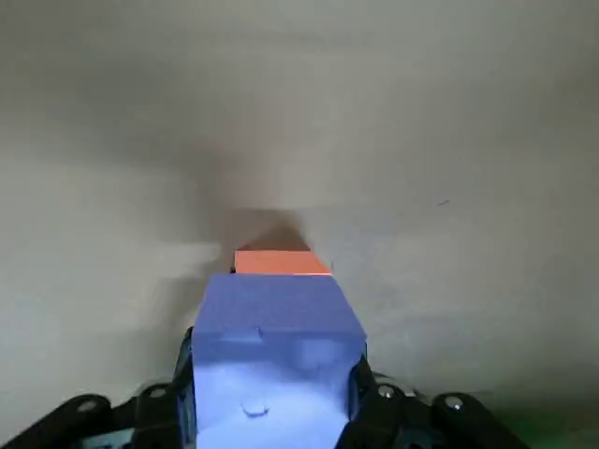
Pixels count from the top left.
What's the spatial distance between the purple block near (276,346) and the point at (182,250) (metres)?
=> 0.169 metres.
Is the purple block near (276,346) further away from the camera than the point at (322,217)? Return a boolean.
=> False
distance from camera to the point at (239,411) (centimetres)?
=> 12.6 centimetres.
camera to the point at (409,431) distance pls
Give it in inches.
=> 3.6 inches.
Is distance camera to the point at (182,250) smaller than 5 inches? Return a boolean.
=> False
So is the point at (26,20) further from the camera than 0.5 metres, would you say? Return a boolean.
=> False
